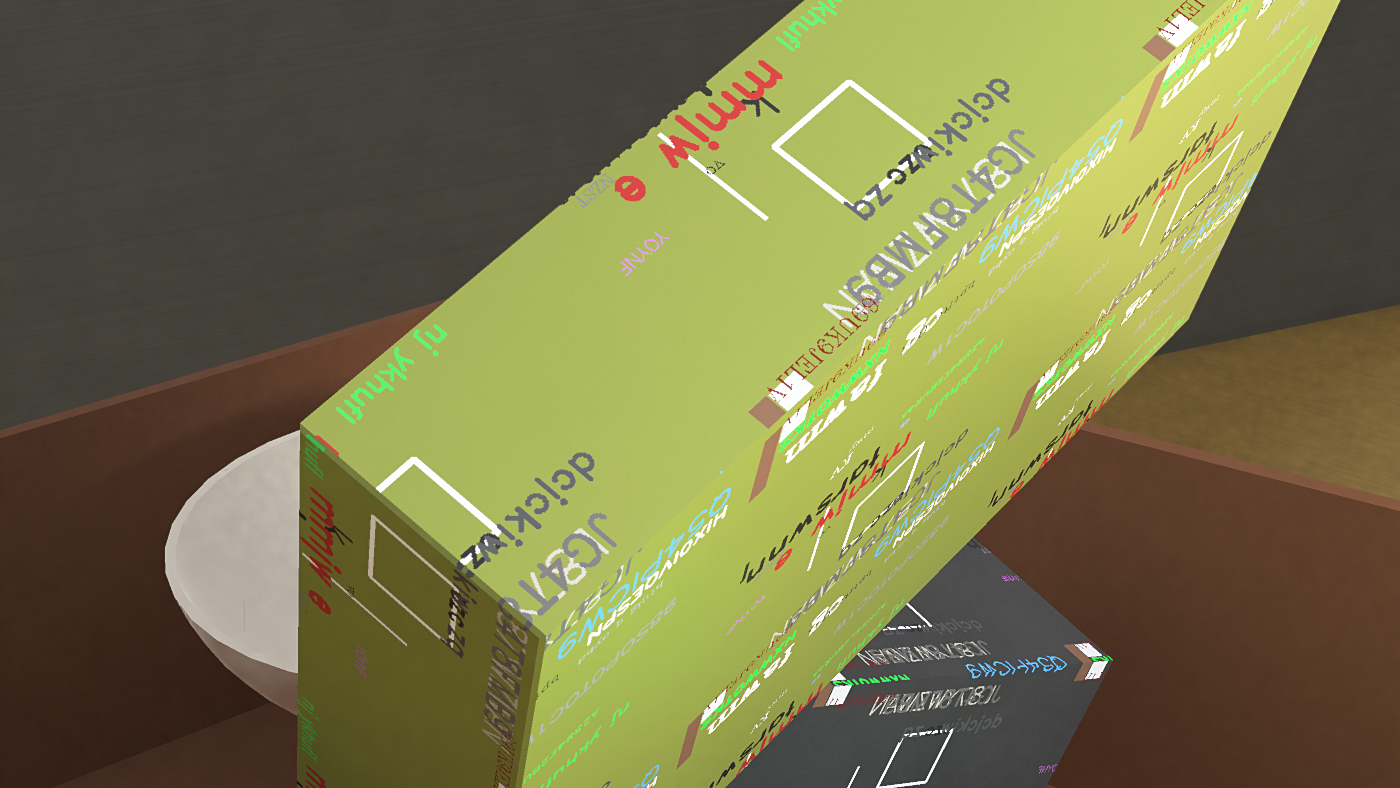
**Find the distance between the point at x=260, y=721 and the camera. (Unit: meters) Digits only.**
0.969

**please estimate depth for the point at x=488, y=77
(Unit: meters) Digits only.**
3.199

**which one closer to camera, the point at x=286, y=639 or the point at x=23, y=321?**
point at x=286, y=639

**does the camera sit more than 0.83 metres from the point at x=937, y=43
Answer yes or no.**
no

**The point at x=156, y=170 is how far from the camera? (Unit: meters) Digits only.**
3.056

